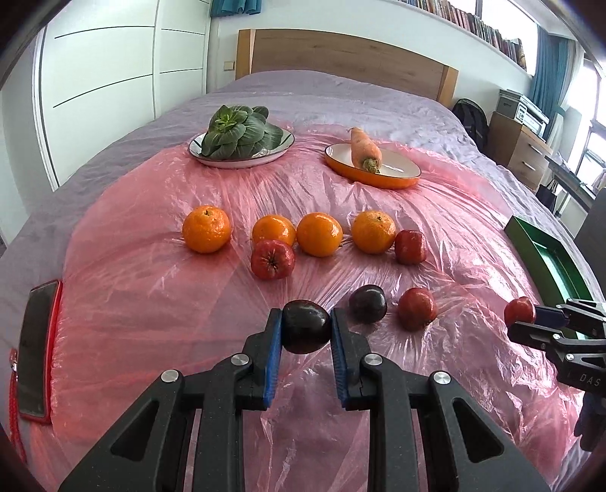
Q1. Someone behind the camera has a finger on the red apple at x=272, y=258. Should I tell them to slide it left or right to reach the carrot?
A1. right

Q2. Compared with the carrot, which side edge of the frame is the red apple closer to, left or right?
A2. left

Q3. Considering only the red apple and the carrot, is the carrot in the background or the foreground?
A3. the background

